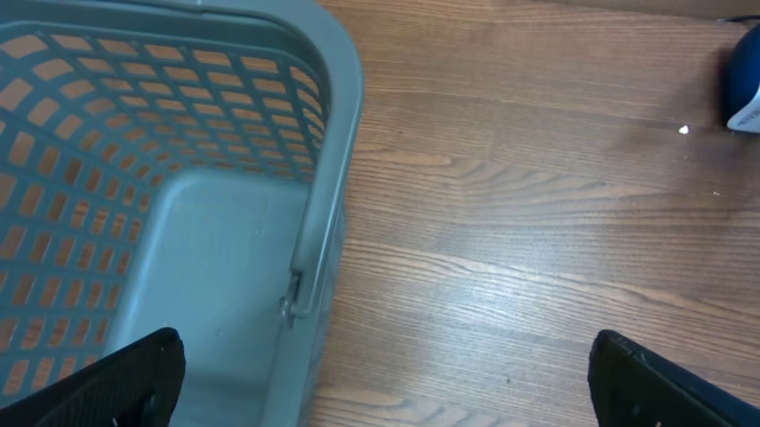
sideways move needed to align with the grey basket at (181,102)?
Left 16.8 cm

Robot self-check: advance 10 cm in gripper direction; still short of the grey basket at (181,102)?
Yep

